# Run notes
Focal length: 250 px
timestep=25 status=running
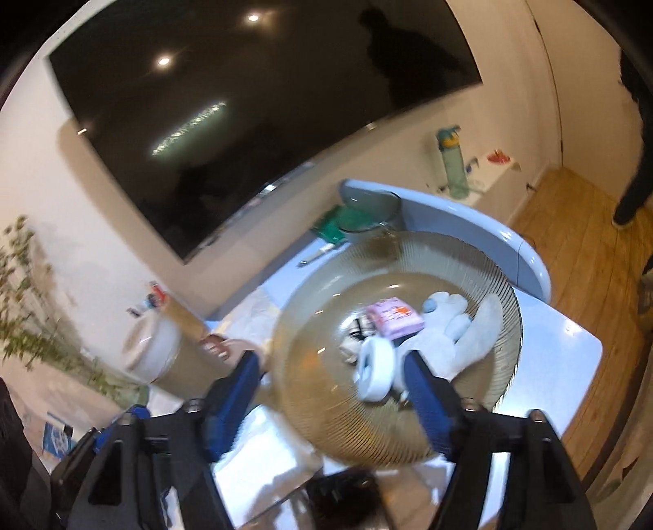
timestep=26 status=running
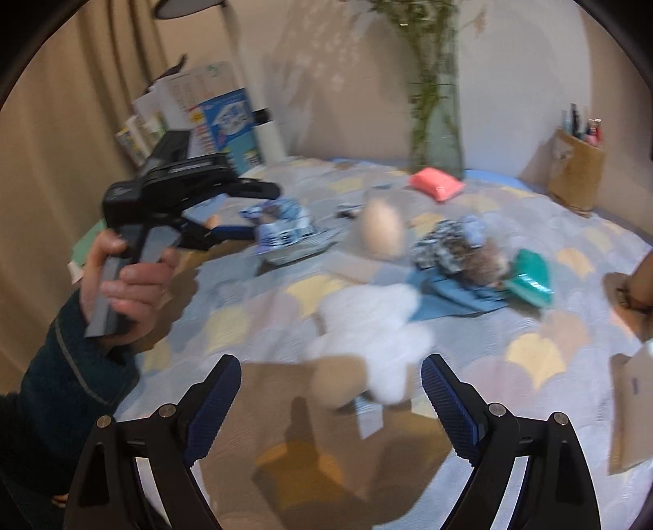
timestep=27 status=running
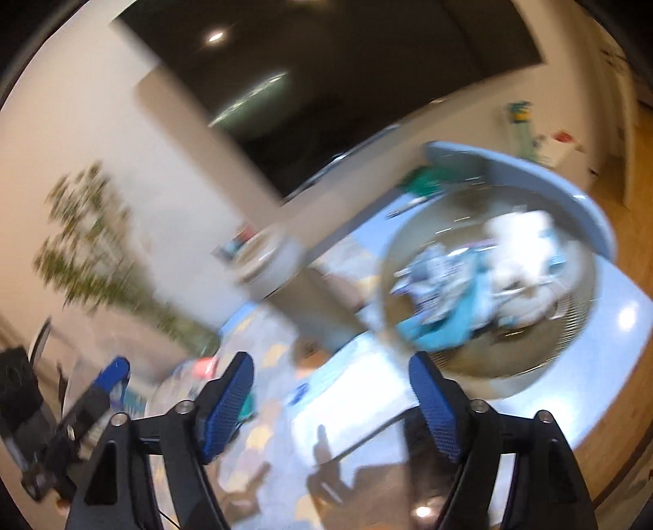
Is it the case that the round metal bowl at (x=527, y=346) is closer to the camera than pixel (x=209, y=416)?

No

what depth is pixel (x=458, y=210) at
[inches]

13.6in

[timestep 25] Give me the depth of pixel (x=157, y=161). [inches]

10.9in

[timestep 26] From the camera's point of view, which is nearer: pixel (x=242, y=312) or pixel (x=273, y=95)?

Pixel (x=242, y=312)

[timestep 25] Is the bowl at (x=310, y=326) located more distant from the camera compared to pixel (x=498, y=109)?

No

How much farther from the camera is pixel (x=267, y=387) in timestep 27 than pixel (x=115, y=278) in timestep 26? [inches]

9.5in

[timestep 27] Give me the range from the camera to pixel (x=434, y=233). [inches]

14.1in

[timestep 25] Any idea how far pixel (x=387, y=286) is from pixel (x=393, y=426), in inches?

7.9in

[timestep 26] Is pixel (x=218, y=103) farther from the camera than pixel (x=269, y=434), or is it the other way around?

Pixel (x=218, y=103)

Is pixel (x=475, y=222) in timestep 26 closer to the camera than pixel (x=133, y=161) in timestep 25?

Yes

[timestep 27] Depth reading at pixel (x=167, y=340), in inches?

23.9in

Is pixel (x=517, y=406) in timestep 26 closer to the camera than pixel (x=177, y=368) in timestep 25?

Yes

